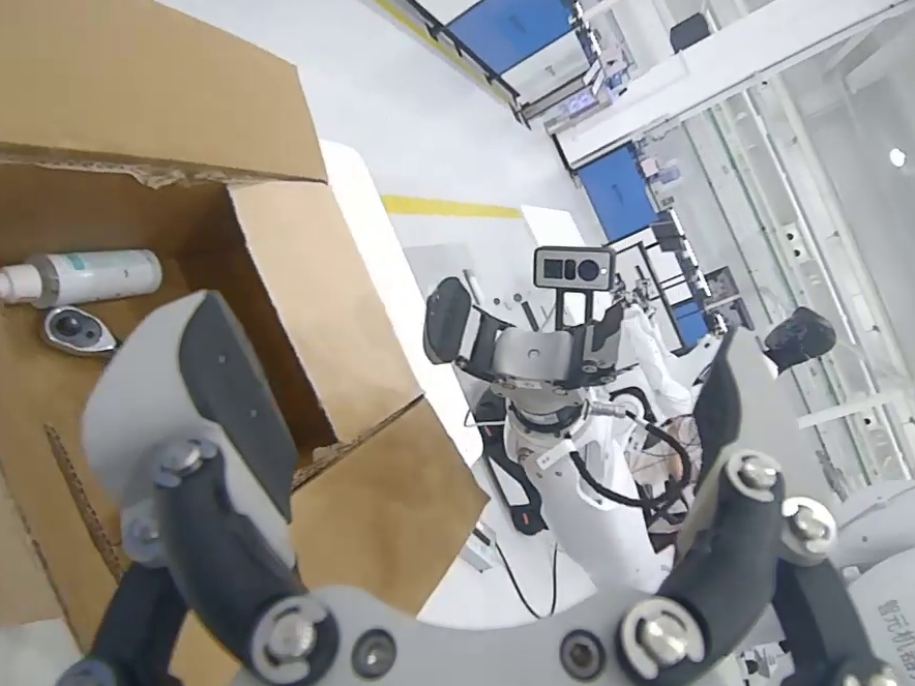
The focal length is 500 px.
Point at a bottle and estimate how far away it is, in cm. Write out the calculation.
Location: (81, 277)
Endpoints: (73, 252), (81, 305)
Apparent size = √((81 − 73)² + (305 − 252)²) = 54 px
Physical size ≈ 3.9 cm
Depth = focal length × physical size ÷ apparent size = 500 × 3.9 ÷ 54 = 36.1 cm
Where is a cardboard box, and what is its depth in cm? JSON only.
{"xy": [115, 69], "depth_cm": 30.4}
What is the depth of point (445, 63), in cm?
400.3
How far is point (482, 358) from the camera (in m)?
0.357
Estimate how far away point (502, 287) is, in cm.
324.5
